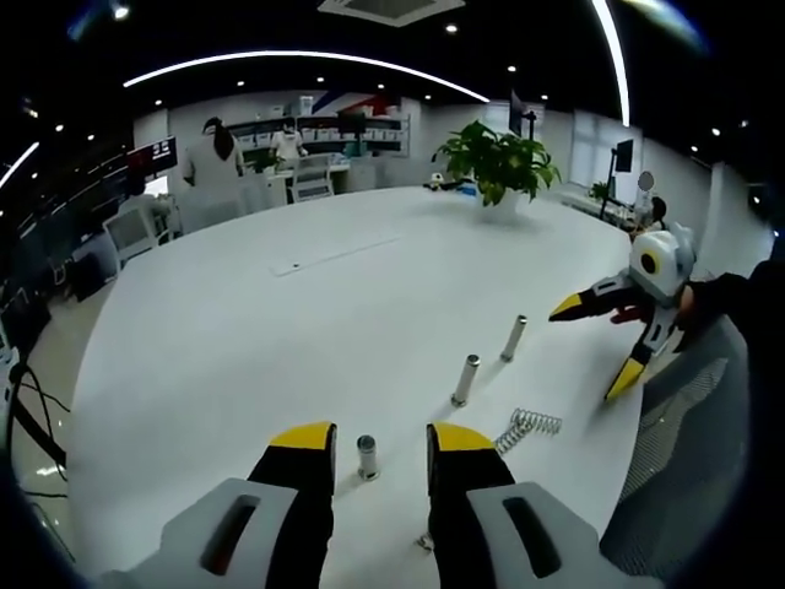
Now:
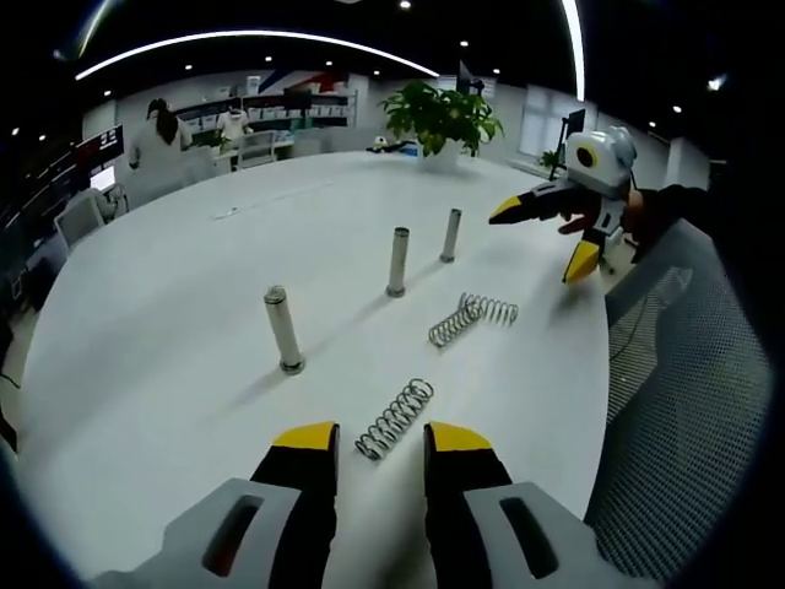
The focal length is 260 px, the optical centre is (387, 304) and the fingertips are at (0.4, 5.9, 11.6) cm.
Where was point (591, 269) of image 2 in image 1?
[633, 383]
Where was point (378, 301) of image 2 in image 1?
[443, 409]
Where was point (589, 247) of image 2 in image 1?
[635, 366]
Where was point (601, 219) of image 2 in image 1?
[652, 331]
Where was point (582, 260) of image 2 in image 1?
[626, 380]
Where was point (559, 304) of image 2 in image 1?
[599, 408]
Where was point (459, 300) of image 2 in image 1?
[512, 414]
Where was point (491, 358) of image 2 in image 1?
[535, 464]
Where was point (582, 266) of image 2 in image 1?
[625, 385]
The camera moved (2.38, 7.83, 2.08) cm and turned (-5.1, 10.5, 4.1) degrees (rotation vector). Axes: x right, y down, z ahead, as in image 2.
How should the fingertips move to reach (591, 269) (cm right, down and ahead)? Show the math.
Same point in image 1: (633, 383)
Lens distortion: too large to triangulate
Depth: about 18.3 cm
Right of the camera: about 18.8 cm
Down from the camera: about -3.2 cm
From the fingertips = (right, down, depth) - fingertips = (18.8, -3.2, 18.3) - (0.4, 5.9, 11.6) = (18.4, -9.1, 6.7) cm
If I closed now, would that point be between the fingertips? no
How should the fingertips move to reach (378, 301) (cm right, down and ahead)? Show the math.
Same point in image 1: (443, 409)
Lens distortion: too large to triangulate
Depth: about 21.8 cm
Right of the camera = (x - centre x) * depth / focal length = (378 - 387) * 21.8 / 260 = -0.8 cm
Down from the camera = (y - centre y) * depth / focal length = (301 - 304) * 21.8 / 260 = -0.3 cm
From the fingertips = (right, down, depth) - fingertips = (-0.8, -0.3, 21.8) - (0.4, 5.9, 11.6) = (-1.2, -6.2, 10.2) cm
If I closed now, would that point be between the fingertips? no
